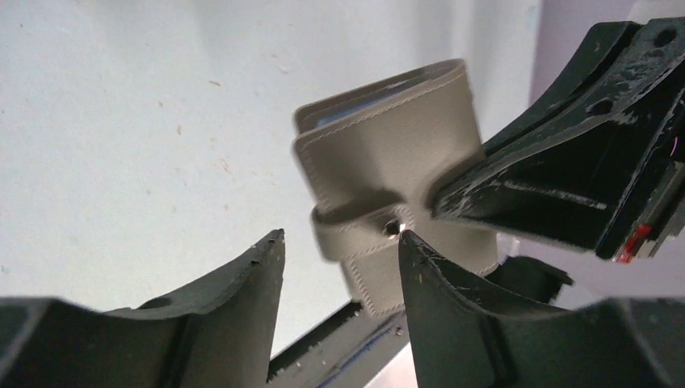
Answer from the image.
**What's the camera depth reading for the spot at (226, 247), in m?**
0.256 m

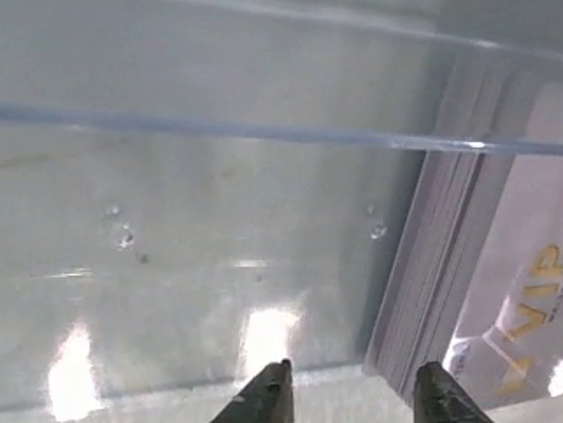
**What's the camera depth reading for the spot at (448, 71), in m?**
0.169 m

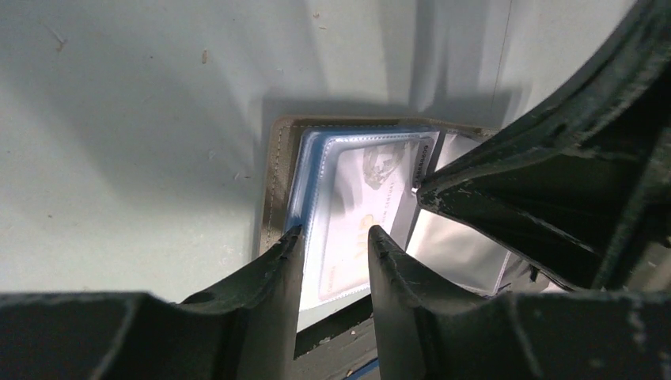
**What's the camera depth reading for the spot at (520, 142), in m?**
0.116 m

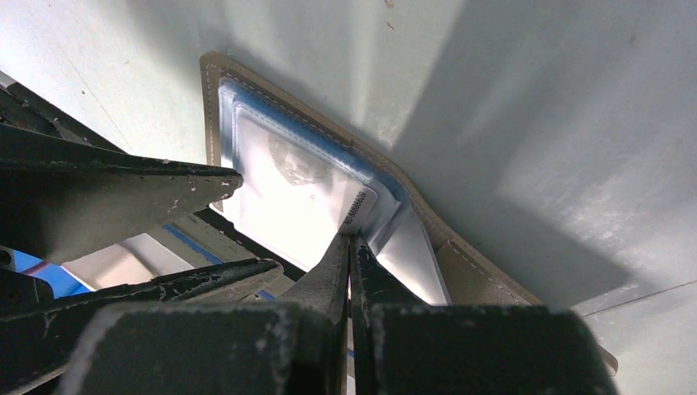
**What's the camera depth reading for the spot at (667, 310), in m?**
0.095 m

